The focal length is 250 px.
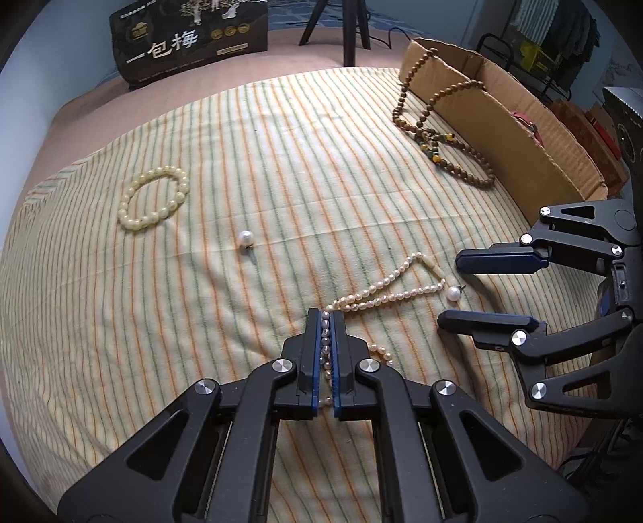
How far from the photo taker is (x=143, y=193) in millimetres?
146

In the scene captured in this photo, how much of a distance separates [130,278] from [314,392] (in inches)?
5.11

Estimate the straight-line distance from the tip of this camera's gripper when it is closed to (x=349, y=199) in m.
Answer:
0.075

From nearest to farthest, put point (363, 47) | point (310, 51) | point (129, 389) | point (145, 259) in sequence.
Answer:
point (129, 389)
point (145, 259)
point (310, 51)
point (363, 47)

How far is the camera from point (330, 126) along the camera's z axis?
7.33 inches

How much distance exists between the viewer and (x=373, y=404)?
66 mm

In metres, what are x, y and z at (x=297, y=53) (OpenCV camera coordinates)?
(-0.036, -0.295, 0.276)

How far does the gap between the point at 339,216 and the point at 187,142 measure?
0.143 m

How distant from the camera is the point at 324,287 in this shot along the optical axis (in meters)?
0.129

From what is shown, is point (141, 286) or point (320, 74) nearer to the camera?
point (141, 286)

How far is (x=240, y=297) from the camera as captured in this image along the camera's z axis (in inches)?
4.84

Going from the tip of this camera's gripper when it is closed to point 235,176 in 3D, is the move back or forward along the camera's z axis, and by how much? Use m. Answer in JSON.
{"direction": "forward", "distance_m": 0.026}

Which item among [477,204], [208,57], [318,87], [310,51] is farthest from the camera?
[310,51]

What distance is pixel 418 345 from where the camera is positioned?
0.391ft

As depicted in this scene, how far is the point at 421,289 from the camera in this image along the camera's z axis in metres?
0.131

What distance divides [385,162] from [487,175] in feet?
0.338

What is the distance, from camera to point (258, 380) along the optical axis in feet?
0.231

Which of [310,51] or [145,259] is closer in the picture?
[145,259]

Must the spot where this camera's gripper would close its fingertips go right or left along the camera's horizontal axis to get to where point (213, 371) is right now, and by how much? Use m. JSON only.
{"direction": "left", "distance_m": 0.055}

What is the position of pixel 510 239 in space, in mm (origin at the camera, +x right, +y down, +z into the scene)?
(147, -11, 153)

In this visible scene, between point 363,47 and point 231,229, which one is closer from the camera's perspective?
point 231,229

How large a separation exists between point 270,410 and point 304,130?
0.189 meters

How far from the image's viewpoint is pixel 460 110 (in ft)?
0.592

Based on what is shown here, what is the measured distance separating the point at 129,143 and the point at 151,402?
8.78 inches

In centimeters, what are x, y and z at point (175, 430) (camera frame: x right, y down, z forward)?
(-4.1, 4.9, 4.7)

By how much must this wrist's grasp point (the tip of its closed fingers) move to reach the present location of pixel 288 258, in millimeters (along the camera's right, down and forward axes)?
(-18, -33, 4)

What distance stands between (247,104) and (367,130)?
115mm
